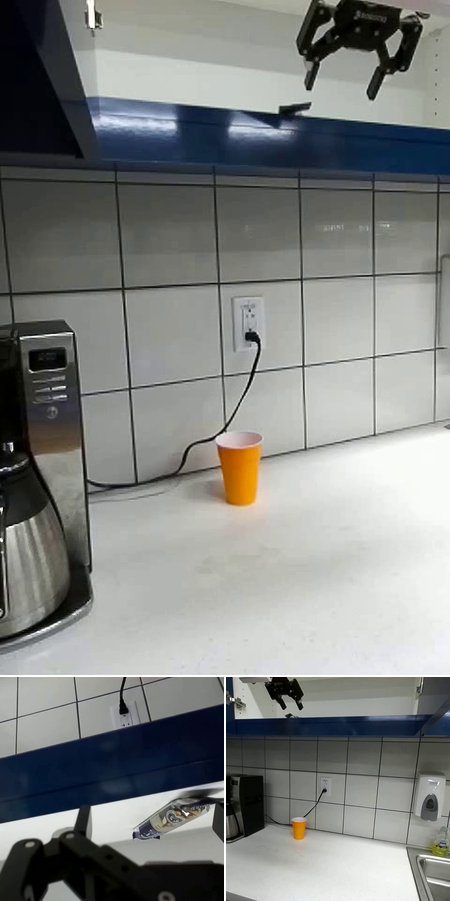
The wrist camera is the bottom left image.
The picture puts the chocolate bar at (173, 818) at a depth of 22.9 centimeters.
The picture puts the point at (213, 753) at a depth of 19.8 centimeters.
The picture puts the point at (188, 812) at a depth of 21.5 centimeters.
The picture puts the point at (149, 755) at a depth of 21.0 centimeters.
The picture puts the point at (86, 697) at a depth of 69.0 centimeters.
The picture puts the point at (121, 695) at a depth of 60.8 centimeters.
